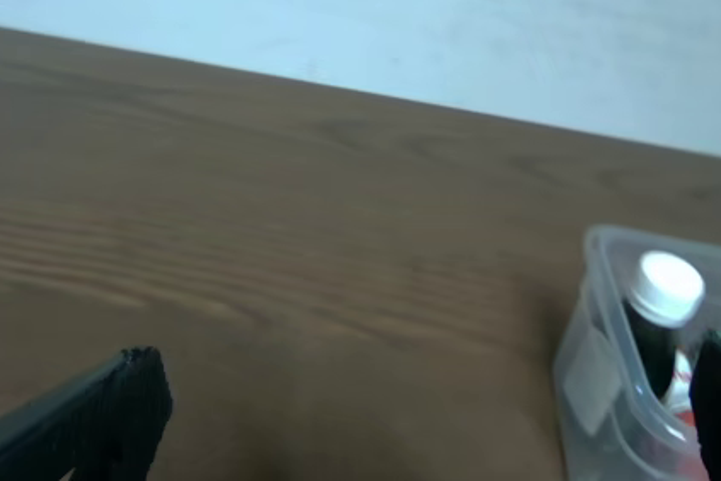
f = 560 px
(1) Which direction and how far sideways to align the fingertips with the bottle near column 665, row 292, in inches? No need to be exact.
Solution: 4 to the right
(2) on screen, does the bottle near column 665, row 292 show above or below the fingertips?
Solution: above
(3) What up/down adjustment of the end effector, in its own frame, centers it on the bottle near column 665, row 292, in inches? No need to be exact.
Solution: 3 down
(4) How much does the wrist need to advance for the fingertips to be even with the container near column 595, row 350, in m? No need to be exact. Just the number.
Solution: 0.14
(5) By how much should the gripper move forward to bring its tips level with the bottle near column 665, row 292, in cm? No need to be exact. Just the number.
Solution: 13
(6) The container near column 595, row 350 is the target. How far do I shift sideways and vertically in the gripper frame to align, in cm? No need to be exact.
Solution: 9 to the right and 13 down
